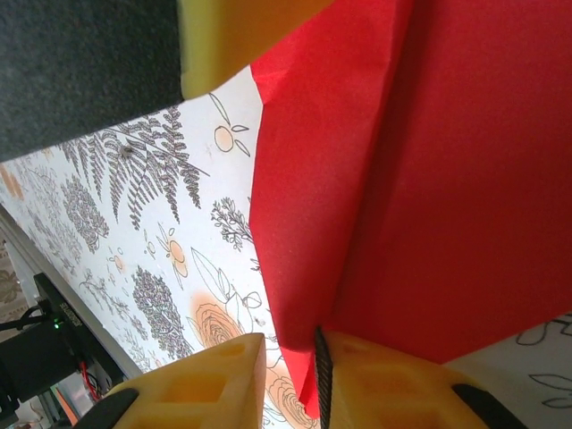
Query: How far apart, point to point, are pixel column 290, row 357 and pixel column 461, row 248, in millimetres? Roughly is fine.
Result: 65mm.
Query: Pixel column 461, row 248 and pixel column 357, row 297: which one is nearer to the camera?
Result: Pixel column 461, row 248.
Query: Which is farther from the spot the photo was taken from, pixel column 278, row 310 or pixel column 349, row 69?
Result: Pixel column 278, row 310.
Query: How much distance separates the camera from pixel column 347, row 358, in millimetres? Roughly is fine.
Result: 73mm.
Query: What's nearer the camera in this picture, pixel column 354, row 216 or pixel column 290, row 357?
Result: Pixel column 354, row 216.
